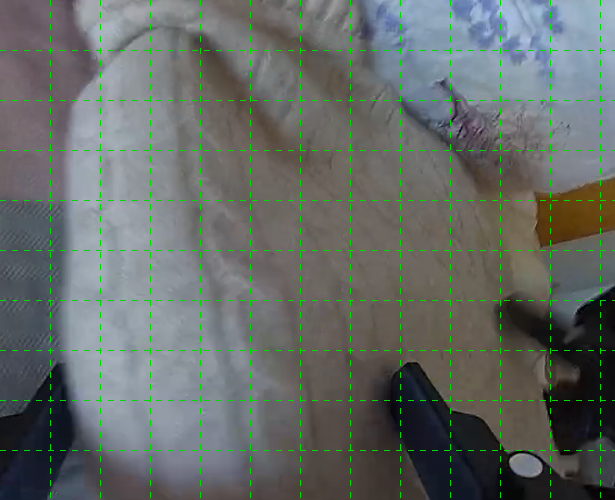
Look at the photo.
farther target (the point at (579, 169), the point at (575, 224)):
The point at (575, 224).
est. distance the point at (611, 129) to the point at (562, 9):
4.4 inches.
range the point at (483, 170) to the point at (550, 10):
5.8 inches.
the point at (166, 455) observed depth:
3.4 inches.
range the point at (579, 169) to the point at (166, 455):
12.5 inches.
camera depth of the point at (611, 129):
9.4 inches.
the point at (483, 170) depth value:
11.9 inches.
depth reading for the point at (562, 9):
6.4 inches.
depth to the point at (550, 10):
6.5 inches.
